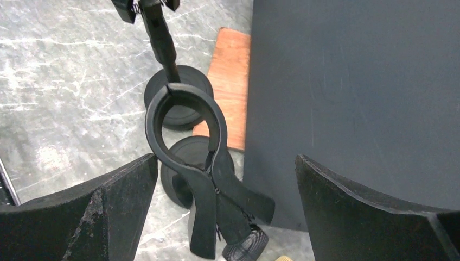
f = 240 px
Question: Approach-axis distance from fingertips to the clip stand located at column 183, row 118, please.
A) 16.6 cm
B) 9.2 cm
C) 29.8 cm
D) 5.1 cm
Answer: A) 16.6 cm

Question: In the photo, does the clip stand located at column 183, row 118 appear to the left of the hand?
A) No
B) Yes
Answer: B) Yes

